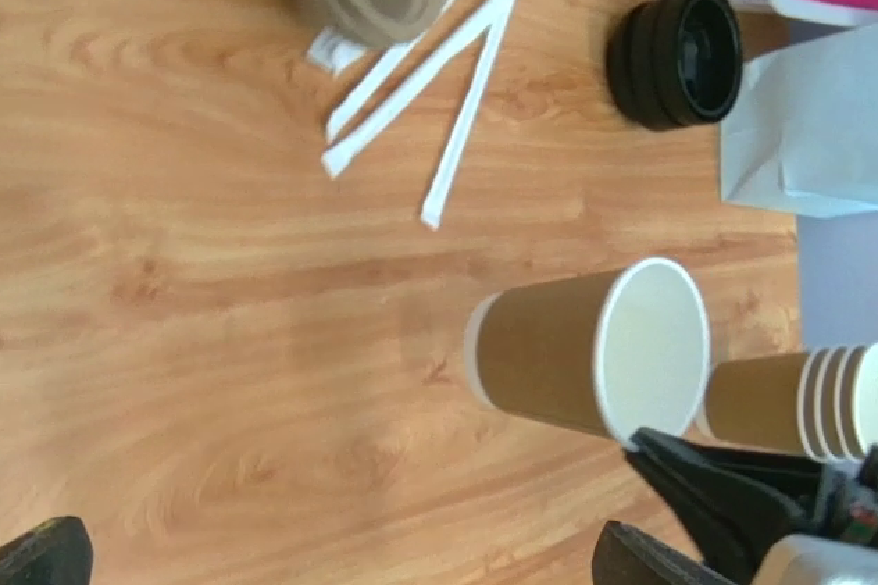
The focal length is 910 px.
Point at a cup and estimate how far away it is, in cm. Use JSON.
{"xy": [588, 346], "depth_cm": 38.3}
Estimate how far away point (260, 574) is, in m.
0.461
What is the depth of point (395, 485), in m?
0.520
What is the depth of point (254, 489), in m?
0.456
